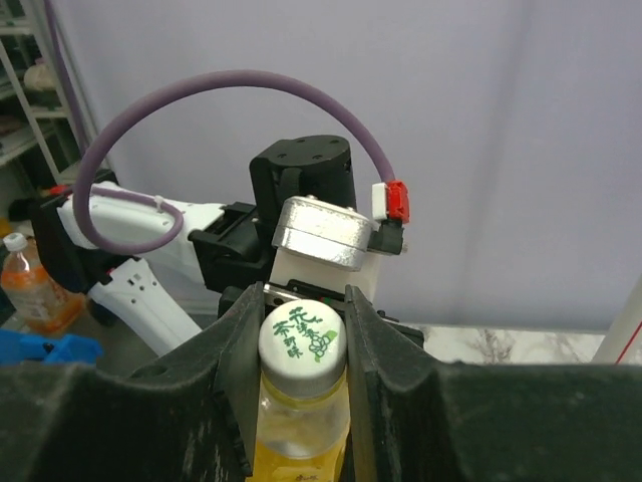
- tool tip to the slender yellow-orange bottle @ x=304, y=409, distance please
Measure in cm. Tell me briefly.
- Something like 4 centimeters.
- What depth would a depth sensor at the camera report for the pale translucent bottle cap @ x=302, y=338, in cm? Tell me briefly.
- 12 centimeters, roughly.
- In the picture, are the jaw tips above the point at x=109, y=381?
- Yes.
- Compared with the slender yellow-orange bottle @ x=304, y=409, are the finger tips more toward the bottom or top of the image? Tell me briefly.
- The finger tips are nearer the top of the image than the slender yellow-orange bottle @ x=304, y=409.
